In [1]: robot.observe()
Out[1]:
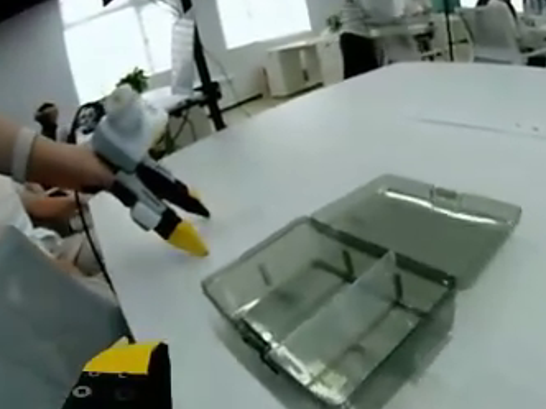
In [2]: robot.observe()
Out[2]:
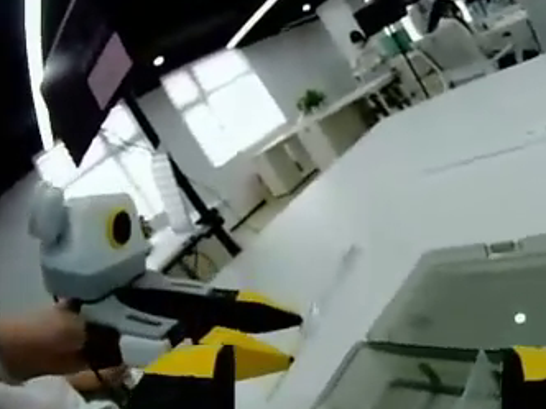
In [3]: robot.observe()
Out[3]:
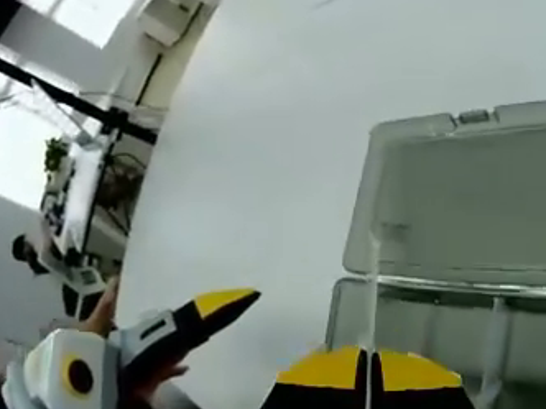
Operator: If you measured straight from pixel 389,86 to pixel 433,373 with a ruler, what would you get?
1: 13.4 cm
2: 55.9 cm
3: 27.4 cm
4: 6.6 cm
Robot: 3
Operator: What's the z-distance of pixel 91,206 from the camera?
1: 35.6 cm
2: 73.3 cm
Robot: 2
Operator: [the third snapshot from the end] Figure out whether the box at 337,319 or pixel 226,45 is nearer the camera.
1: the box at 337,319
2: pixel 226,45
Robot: 1
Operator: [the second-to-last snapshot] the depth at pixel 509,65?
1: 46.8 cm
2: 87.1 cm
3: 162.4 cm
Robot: 3
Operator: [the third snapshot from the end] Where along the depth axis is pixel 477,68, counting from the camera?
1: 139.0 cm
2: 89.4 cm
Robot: 2
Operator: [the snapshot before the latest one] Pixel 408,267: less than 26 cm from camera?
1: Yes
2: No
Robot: 2
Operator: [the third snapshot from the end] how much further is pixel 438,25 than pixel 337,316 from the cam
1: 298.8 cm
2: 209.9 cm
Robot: 1
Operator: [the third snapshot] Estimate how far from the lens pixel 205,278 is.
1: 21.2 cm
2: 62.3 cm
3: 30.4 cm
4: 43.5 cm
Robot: 4
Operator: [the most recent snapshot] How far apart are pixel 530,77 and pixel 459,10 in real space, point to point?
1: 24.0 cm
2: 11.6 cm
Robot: 2
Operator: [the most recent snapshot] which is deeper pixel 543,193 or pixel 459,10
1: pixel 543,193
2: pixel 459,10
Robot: 2
